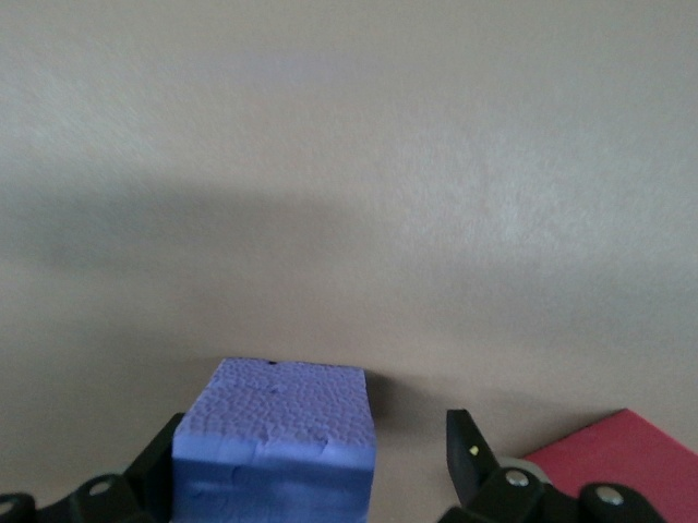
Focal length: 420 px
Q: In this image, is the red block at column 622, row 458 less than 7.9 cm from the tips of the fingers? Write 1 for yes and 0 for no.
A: 0
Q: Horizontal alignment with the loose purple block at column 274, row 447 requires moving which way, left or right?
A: Left, I think.
